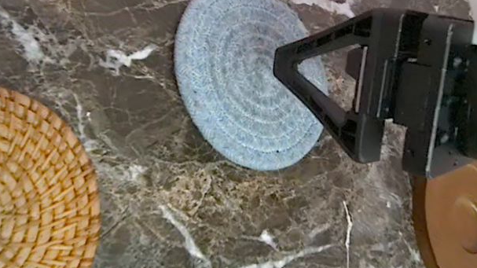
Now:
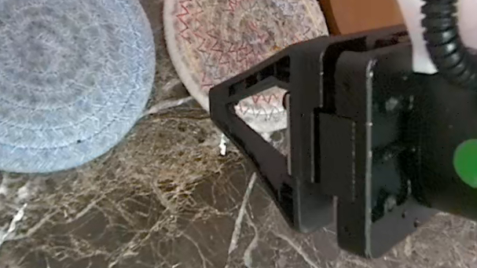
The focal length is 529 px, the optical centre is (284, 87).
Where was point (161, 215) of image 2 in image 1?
out of view
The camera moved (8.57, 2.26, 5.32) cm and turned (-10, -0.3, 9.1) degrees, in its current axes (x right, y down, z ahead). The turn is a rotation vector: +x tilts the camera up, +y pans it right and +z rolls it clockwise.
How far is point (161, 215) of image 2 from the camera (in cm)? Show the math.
In image 1: out of view, so can't triangulate
Depth ≈ 25.2 cm
